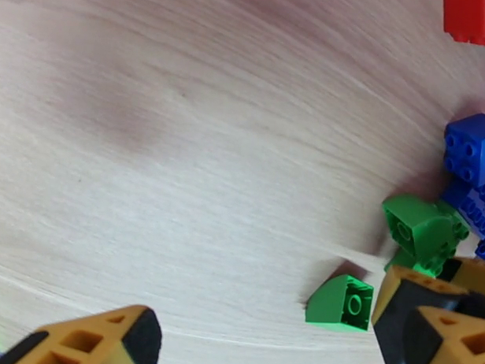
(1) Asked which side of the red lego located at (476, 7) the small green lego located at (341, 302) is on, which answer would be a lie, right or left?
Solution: right
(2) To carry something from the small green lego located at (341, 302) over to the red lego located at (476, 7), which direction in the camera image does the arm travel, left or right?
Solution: right
